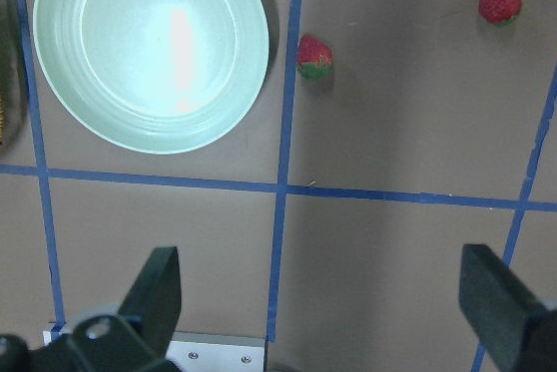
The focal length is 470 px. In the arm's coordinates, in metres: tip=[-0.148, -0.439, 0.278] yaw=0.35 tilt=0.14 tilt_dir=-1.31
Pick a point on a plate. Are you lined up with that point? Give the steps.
Plate: pixel (151, 32)
Going straight down, the gripper lands at: (308, 80)
Error right in the image ~ -0.135 m
Error up in the image ~ 0.045 m
Image right, in the arm's axes = (cos(yaw), sin(yaw)) = (cos(0.35), sin(0.35)) = (0.939, 0.343)
Image up, in the arm's axes = (-sin(yaw), cos(yaw)) = (-0.343, 0.939)
Move = error right * image right + error up * image up = -0.135 * (0.939, 0.343) + 0.045 * (-0.343, 0.939) = (-0.142, -0.004) m
Goal = tip + move = (-0.148, -0.439) + (-0.142, -0.004) = (-0.290, -0.443) m
Distance to move = sqrt((-0.142)**2 + (-0.004)**2) = 0.142 m
Lined up (within 0.02 m)? 0.142 >= 0.02, so no
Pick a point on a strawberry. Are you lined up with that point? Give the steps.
Strawberry: pixel (501, 1)
Going straight down, the gripper lands at: (308, 80)
Error right in the image ~ 0.152 m
Error up in the image ~ 0.066 m
Image right, in the arm's axes = (cos(yaw), sin(yaw)) = (cos(0.35), sin(0.35)) = (0.939, 0.343)
Image up, in the arm's axes = (-sin(yaw), cos(yaw)) = (-0.343, 0.939)
Move = error right * image right + error up * image up = 0.152 * (0.939, 0.343) + 0.066 * (-0.343, 0.939) = (0.120, 0.114) m
Goal = tip + move = (-0.148, -0.439) + (0.120, 0.114) = (-0.028, -0.325) m
Distance to move = sqrt(0.120**2 + 0.114**2) = 0.166 m
Lined up (within 0.02 m)? 0.166 >= 0.02, so no
